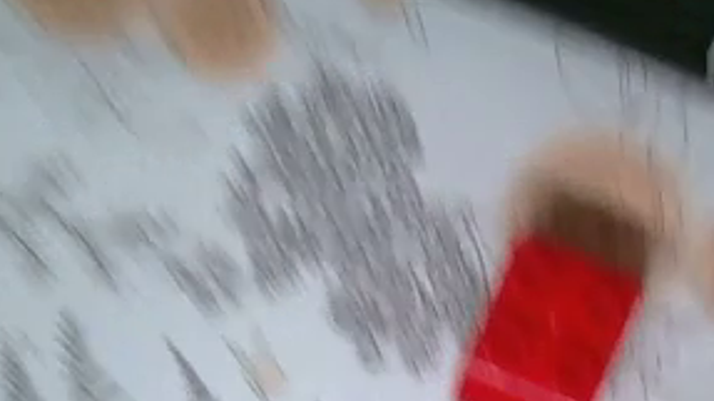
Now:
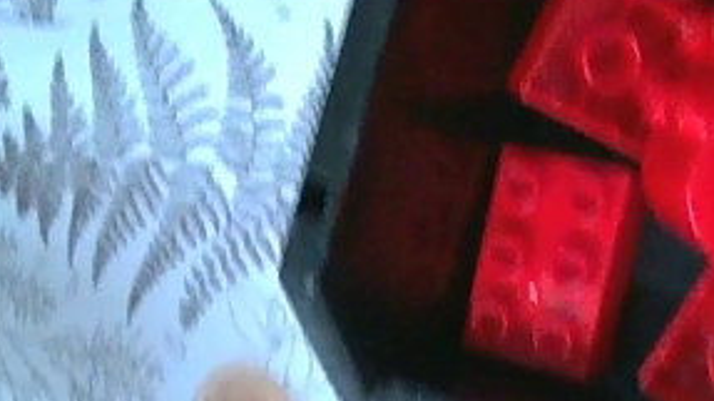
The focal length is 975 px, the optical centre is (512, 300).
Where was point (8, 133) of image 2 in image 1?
out of view
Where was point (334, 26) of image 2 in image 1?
out of view
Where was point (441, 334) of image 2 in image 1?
out of view
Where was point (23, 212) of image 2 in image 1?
out of view
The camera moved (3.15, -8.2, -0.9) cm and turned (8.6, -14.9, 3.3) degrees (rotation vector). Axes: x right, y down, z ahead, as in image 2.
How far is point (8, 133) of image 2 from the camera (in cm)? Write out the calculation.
In image 1: out of view, so can't triangulate
Depth ≈ 32.3 cm
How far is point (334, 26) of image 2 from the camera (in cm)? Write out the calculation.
In image 1: out of view, so can't triangulate
Depth ≈ 27.3 cm
